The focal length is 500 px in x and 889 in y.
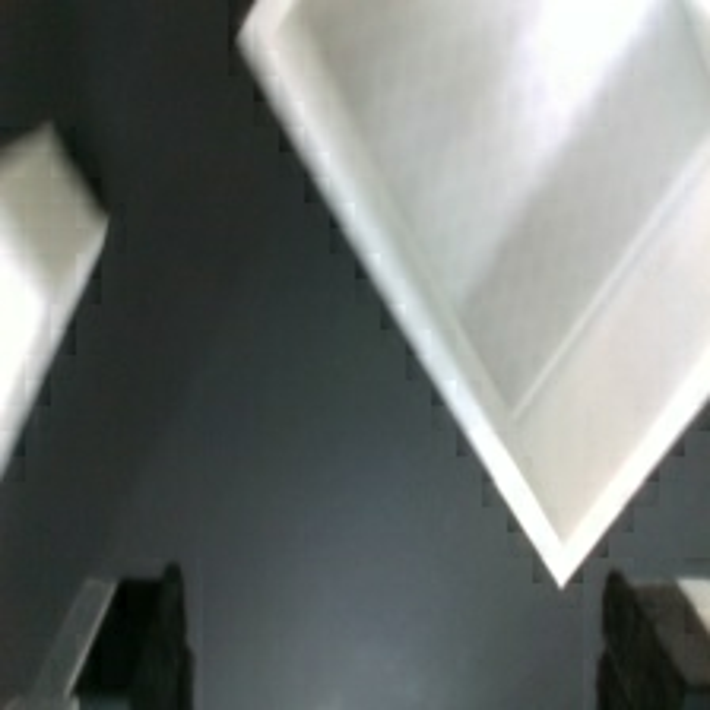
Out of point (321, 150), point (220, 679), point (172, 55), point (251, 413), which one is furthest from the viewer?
point (220, 679)

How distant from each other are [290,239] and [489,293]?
61 mm

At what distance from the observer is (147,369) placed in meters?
0.154

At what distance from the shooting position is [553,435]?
14.7 centimetres

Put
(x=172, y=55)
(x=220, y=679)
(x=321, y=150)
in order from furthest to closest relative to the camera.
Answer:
(x=220, y=679), (x=172, y=55), (x=321, y=150)

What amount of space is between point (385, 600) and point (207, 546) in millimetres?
62

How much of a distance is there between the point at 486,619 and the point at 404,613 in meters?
0.030

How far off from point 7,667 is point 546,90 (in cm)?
20.9

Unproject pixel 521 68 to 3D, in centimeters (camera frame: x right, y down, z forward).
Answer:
(4.4, -4.4, 13.8)

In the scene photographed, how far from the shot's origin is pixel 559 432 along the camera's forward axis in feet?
0.475

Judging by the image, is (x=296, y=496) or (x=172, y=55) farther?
(x=296, y=496)

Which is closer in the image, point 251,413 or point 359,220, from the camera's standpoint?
point 359,220

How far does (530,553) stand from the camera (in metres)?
0.175

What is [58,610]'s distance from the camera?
0.172 m

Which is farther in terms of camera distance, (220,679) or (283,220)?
(220,679)

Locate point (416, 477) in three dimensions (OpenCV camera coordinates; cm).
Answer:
(1.9, 2.4, 16.7)

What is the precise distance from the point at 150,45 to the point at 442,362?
90 millimetres

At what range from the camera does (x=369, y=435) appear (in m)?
0.163

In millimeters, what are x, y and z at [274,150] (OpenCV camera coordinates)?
(-24, -32, 141)

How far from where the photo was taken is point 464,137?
5.58 inches

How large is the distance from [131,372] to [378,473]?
0.261 feet

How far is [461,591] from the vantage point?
0.178 meters

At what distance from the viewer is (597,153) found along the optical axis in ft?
0.473
